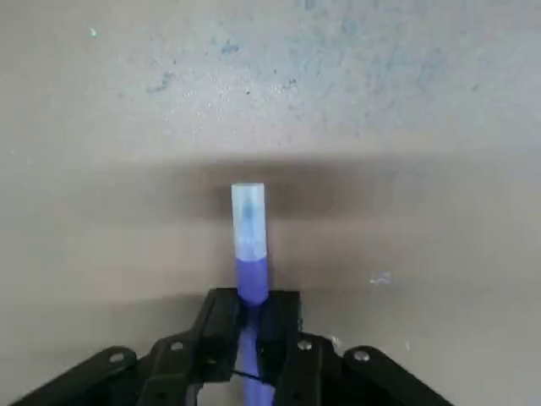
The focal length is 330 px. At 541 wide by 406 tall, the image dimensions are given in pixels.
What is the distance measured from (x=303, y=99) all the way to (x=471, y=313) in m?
0.141

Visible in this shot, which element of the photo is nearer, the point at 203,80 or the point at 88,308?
the point at 203,80

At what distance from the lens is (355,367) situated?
0.311 feet

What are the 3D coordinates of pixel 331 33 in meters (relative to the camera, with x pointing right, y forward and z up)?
(0.026, 0.145, 0.077)

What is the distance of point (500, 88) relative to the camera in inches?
5.92

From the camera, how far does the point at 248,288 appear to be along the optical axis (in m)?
0.140

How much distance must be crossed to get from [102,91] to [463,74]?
0.166 meters

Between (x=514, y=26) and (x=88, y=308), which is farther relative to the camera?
(x=88, y=308)

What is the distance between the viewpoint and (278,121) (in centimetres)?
15.2

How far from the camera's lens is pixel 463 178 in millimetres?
158

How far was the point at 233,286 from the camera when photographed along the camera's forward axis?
0.166 metres

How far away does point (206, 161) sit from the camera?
0.510ft

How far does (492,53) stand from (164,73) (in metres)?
0.150

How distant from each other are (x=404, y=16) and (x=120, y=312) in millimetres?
198

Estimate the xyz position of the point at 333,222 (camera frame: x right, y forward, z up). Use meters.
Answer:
(0.030, 0.161, -0.008)

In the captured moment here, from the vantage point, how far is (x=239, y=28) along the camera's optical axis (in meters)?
0.145

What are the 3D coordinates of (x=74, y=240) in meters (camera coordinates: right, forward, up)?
(-0.099, 0.162, -0.017)

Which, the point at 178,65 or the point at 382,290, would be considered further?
the point at 382,290

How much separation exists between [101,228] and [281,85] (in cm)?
11.2

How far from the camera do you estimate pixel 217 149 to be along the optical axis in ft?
0.506
